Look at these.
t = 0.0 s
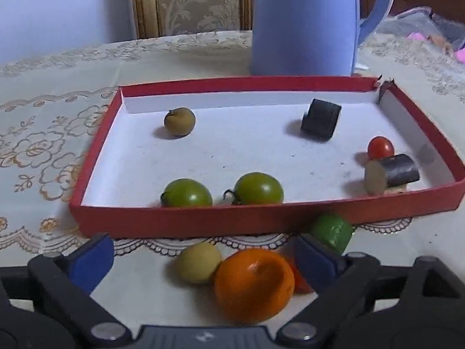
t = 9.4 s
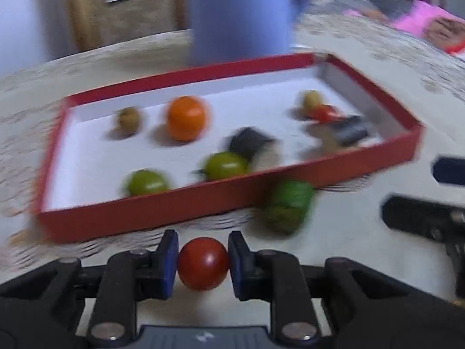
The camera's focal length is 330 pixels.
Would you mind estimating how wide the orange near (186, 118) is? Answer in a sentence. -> I'd estimate 1.5 inches.
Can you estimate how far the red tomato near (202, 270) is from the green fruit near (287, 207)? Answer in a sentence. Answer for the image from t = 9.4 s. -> They're about 3.6 inches apart.
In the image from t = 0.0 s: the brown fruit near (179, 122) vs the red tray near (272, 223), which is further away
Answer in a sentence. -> The brown fruit is further.
